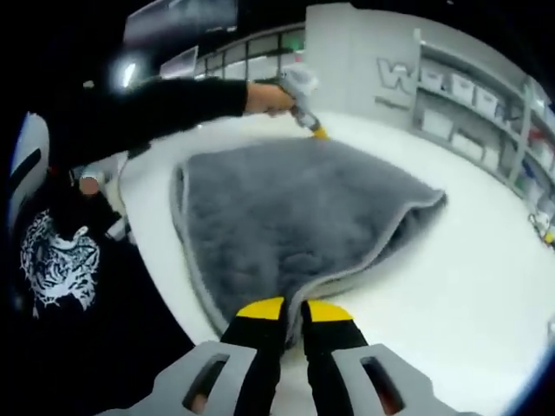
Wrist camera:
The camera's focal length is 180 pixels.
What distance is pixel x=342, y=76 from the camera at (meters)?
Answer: 2.05
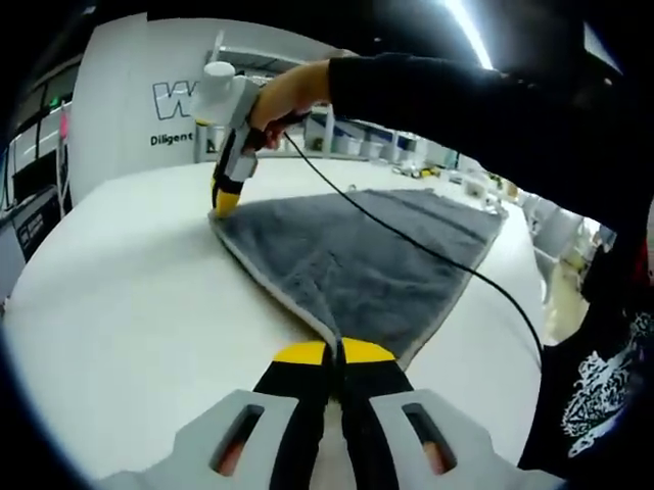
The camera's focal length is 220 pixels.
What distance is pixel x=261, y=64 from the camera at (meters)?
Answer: 1.75
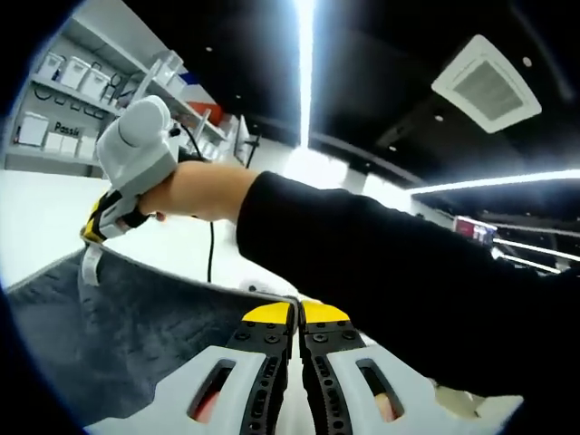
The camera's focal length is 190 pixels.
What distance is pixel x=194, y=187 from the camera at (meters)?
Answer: 0.15
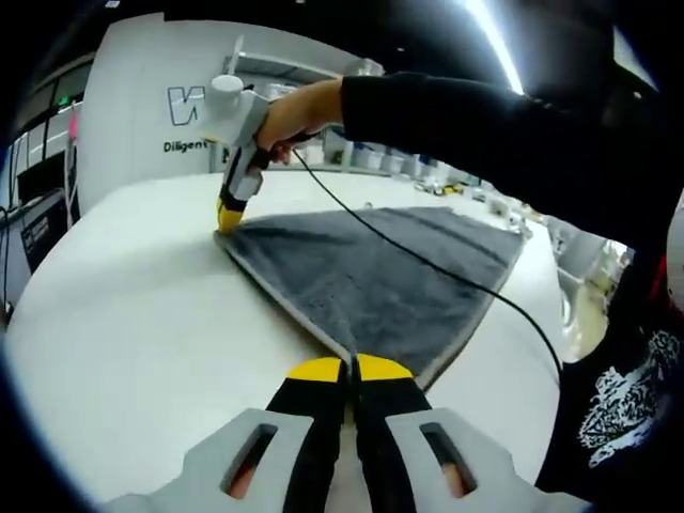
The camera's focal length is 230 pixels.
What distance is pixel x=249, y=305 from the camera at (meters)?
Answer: 0.17
